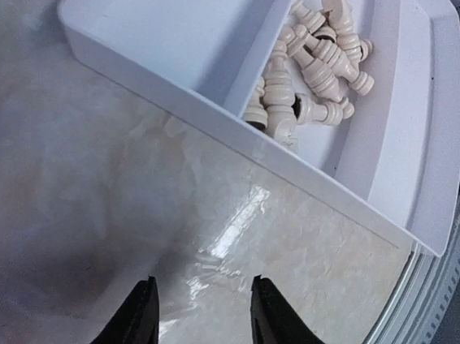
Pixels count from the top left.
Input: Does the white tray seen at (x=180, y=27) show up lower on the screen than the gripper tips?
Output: No.
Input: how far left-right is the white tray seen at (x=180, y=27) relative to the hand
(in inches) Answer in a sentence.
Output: With respect to the gripper tips, the lateral displacement of the white tray is 0.4 inches to the left.
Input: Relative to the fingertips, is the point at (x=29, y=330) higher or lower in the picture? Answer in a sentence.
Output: The point at (x=29, y=330) is lower in the picture.
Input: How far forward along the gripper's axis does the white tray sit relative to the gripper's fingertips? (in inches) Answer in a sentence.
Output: In the gripper's forward direction, the gap from the tips to the white tray measures 3.5 inches.
